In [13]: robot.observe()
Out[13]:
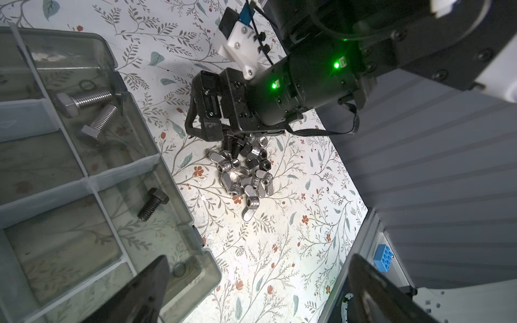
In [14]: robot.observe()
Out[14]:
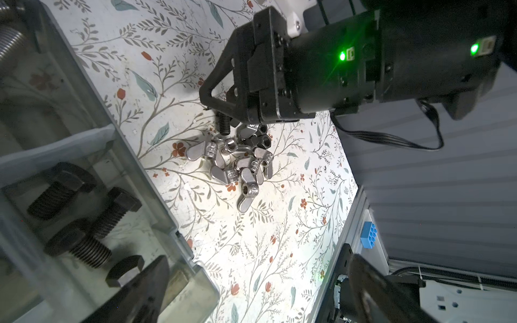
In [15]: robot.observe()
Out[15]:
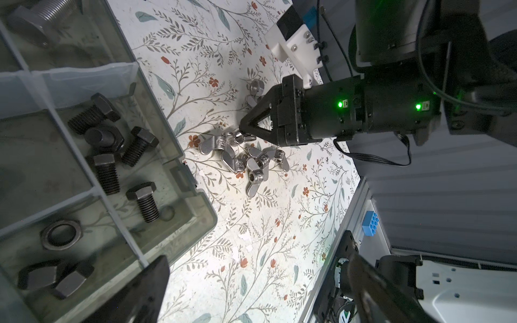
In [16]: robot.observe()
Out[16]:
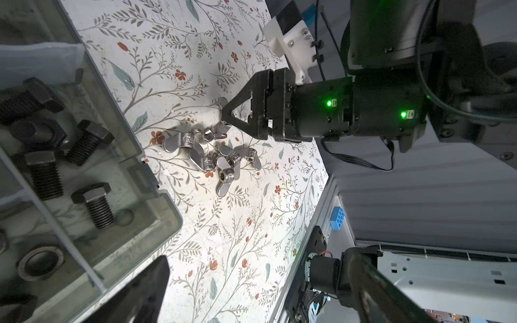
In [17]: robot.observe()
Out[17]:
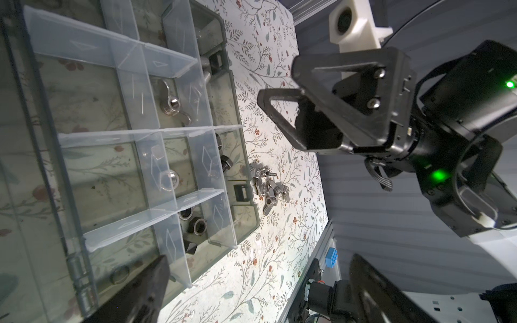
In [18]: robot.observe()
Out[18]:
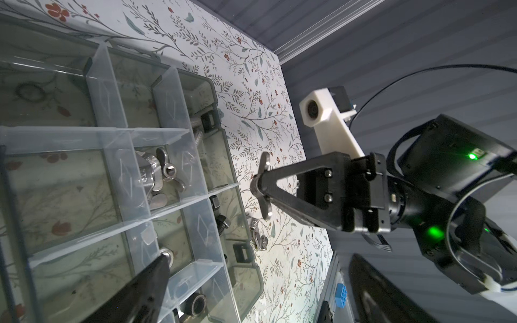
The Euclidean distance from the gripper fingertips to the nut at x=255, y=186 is 81 millimeters.
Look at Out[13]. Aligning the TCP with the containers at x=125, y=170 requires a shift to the left.
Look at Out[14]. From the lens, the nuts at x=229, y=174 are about 216 millimeters away.
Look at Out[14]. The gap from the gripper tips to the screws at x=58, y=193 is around 139 millimeters.
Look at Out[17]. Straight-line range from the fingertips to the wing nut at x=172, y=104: 210 millimeters.
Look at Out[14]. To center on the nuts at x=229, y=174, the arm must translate left.
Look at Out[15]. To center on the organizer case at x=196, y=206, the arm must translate left.
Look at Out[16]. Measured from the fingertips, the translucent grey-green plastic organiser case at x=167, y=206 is 110 millimeters away.
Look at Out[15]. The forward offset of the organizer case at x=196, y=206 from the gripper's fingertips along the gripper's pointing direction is 96 millimeters.
